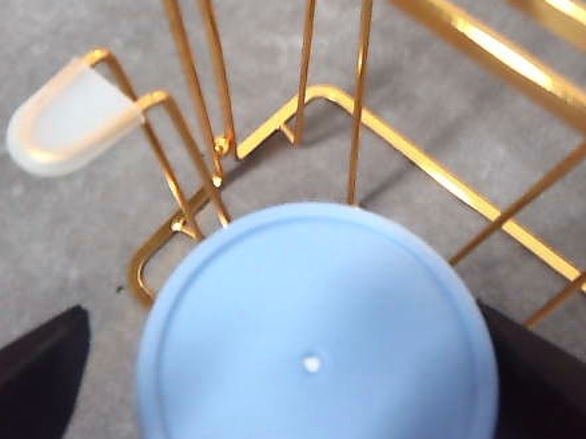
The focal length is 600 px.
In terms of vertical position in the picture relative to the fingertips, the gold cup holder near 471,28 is further up.
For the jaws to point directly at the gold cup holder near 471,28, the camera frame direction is up.
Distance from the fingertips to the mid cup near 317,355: 30 mm.
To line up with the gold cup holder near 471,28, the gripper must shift right.
